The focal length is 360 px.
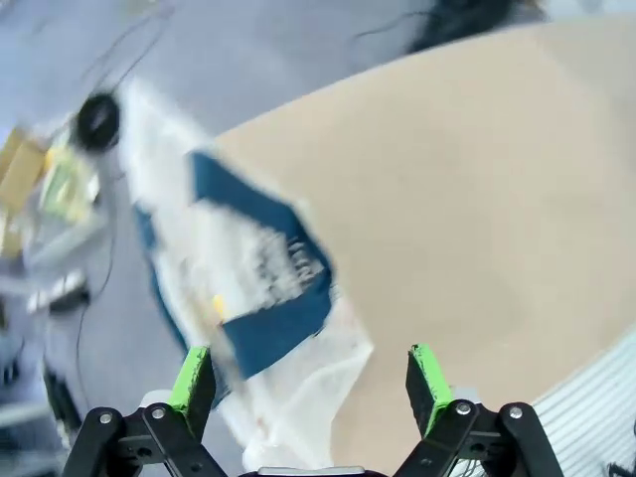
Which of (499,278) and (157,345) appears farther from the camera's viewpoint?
(157,345)

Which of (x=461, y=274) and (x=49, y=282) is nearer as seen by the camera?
(x=461, y=274)

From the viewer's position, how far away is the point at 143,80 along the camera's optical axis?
5.150 feet

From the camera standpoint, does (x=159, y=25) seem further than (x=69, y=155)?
Yes

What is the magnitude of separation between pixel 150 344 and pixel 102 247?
1.740 feet

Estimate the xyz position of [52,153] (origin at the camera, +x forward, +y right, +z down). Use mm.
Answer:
(1332, -1248, -424)

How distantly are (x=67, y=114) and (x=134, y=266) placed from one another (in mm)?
1043

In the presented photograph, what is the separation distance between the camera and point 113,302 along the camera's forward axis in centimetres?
149.3

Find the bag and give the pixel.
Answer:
(269,298)

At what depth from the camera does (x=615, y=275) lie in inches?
17.57

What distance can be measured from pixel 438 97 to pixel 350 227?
258 millimetres

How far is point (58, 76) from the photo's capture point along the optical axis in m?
1.674

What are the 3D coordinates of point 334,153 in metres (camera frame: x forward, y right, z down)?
(0.537, 0.026, -0.137)

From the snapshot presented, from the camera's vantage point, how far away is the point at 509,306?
0.469 m

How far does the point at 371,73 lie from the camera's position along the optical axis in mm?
548

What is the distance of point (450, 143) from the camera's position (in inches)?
20.25

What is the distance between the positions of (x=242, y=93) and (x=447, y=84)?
117.2 cm

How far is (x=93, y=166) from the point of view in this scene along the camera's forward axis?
1589 millimetres
